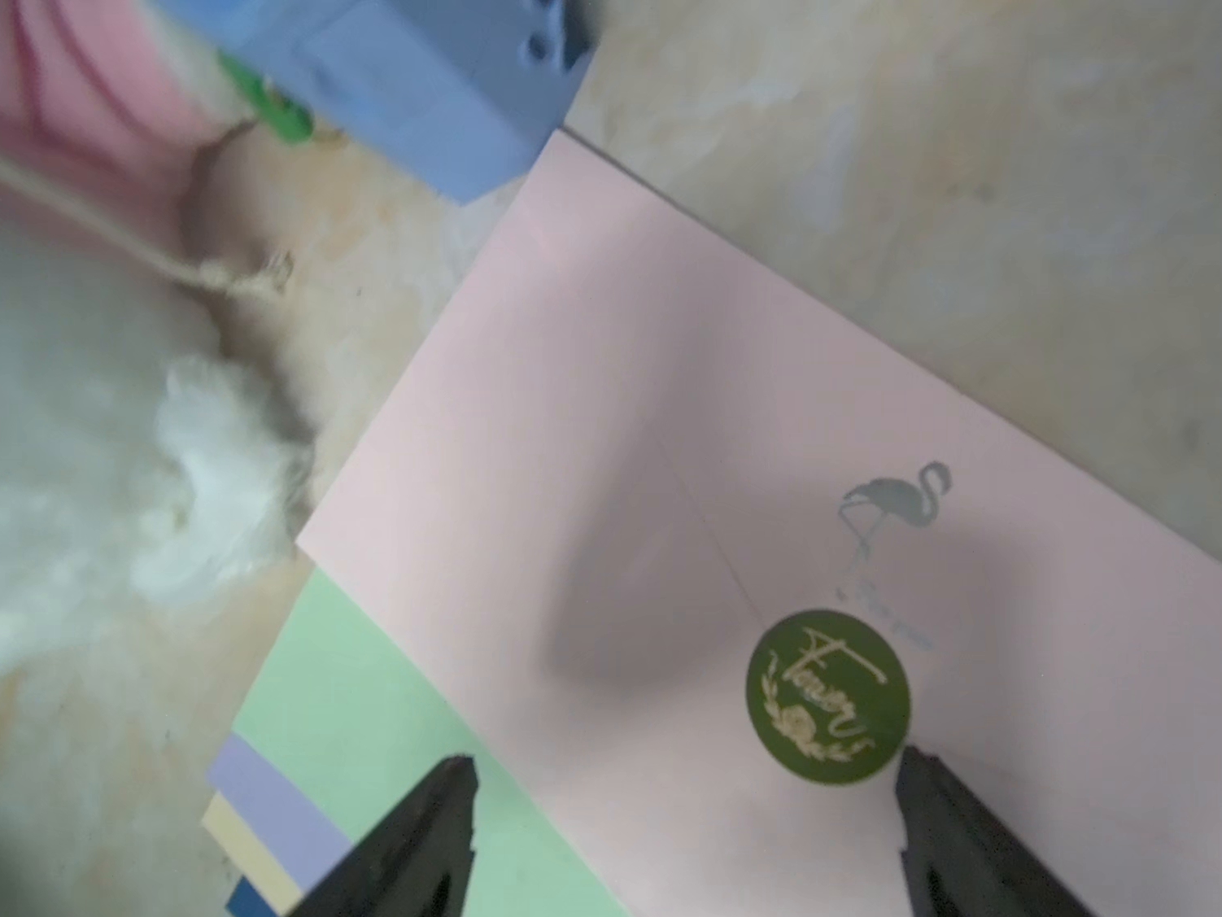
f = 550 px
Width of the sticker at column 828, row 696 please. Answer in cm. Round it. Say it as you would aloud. Three centimetres
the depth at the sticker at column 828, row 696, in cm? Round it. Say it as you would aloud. Ten centimetres
